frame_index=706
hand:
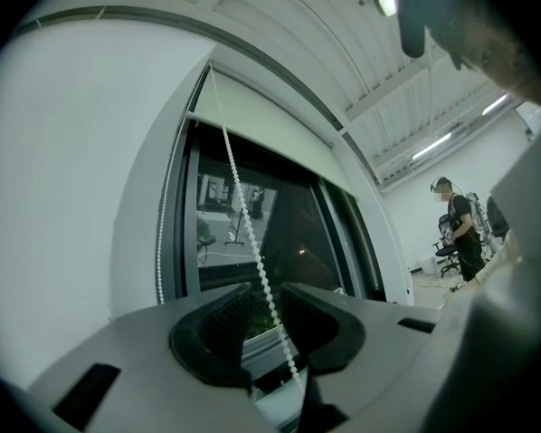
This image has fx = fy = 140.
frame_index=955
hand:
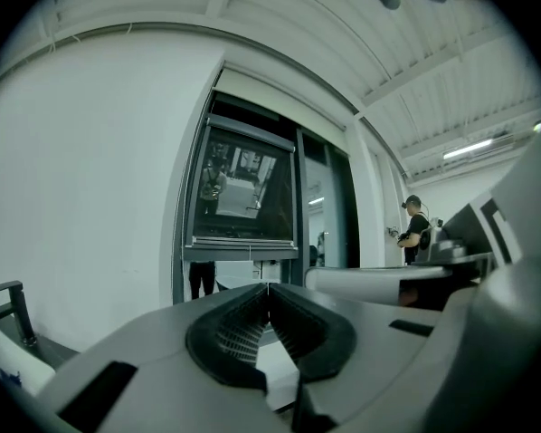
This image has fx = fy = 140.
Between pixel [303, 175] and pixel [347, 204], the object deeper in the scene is pixel [347, 204].
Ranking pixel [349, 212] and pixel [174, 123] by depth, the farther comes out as pixel [349, 212].
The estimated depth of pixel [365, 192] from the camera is 112.3 cm.
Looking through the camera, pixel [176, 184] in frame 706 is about 27.5 cm away.
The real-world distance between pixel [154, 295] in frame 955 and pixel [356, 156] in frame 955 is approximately 171.7 cm.
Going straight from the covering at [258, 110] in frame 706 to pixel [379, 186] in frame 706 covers 339.1 cm.
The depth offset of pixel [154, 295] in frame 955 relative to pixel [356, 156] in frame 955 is -89.4 cm.
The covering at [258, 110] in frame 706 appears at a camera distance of 59.8 cm.
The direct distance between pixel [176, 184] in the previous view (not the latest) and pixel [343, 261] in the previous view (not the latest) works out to 71.6 cm.
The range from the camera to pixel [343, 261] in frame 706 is 59.8 cm.
